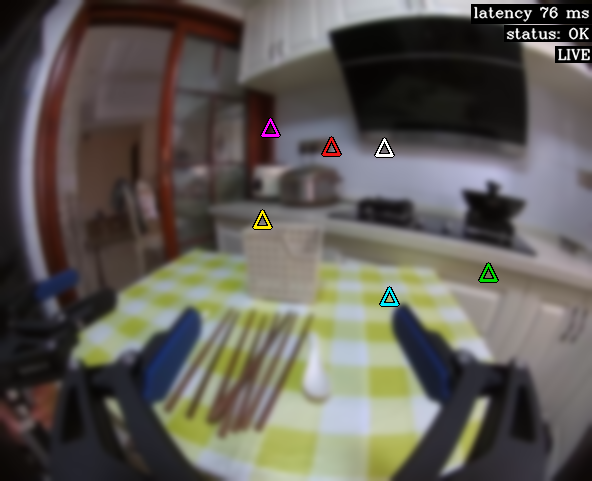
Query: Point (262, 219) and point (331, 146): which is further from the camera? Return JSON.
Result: {"result": "point (331, 146)"}
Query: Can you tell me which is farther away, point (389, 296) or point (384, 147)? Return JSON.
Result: {"result": "point (384, 147)"}
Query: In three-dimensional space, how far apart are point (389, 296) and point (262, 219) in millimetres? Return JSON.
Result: {"result_mm": 675}
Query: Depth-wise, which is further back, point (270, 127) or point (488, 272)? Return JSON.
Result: {"result": "point (270, 127)"}
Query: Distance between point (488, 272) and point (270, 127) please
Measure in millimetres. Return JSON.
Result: {"result_mm": 1623}
